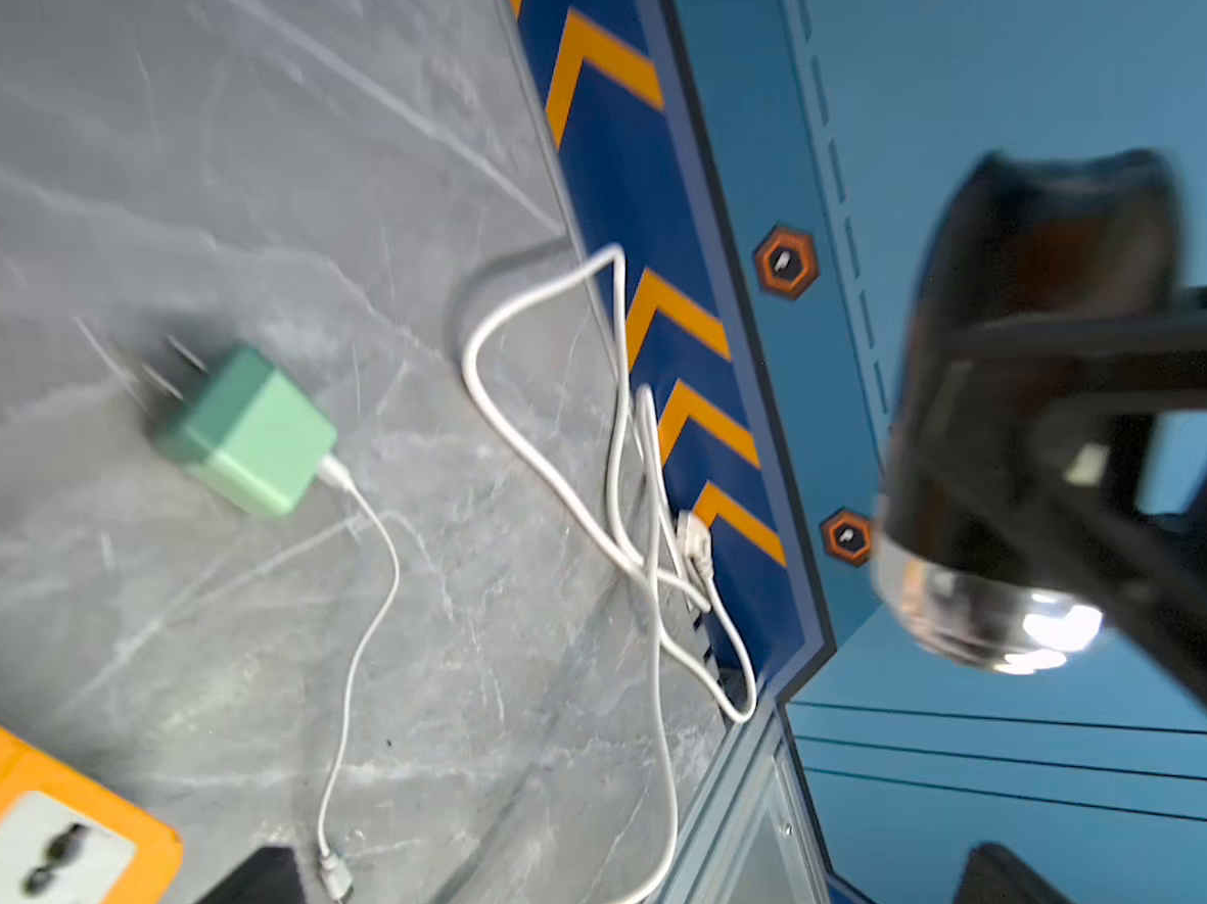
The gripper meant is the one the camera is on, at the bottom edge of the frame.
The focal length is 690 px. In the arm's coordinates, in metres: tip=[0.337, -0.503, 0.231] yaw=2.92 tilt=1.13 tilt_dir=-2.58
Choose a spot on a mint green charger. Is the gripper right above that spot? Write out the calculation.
Mint green charger: at (243, 431)
Spot straight below the gripper: (102, 772)
Error right in the picture ≈ 0.027 m
Error up in the picture ≈ 0.100 m
Picture right, in the arm's axes = (cos(yaw), sin(yaw)) = (cos(2.92), sin(2.92)) = (-0.976, 0.220)
Picture up, in the arm's axes = (-sin(yaw), cos(yaw)) = (-0.220, -0.976)
Move = error right × picture right + error up × picture up = 0.027 × (-0.976, 0.220) + 0.100 × (-0.220, -0.976) = (-0.048, -0.092) m
New position = tip + move = (0.337, -0.503) + (-0.048, -0.092) = (0.289, -0.595) m
Distance to move = √((-0.048)² + (-0.092)²) = 0.104 m
Lined up (within 0.02 m)? 0.104 ≥ 0.02, so no
